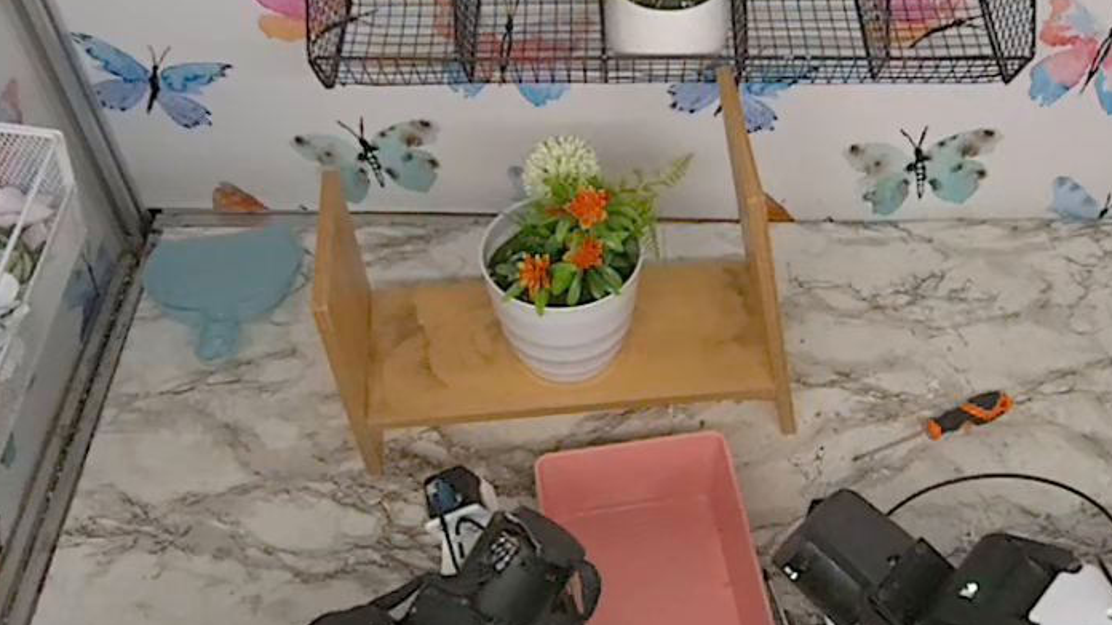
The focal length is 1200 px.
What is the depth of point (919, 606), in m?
0.654
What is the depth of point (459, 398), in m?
1.012
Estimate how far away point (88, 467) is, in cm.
105.6
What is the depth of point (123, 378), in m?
1.111
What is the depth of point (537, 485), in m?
0.939
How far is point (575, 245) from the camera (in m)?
0.880
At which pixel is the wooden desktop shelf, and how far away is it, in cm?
(416, 350), 103.5 cm
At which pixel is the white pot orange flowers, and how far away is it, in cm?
(564, 259), 90.1 cm
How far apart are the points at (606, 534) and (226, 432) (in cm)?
35.8
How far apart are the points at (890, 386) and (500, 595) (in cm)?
56.7
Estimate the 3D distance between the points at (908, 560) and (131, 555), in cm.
66.1
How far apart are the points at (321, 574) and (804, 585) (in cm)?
46.6
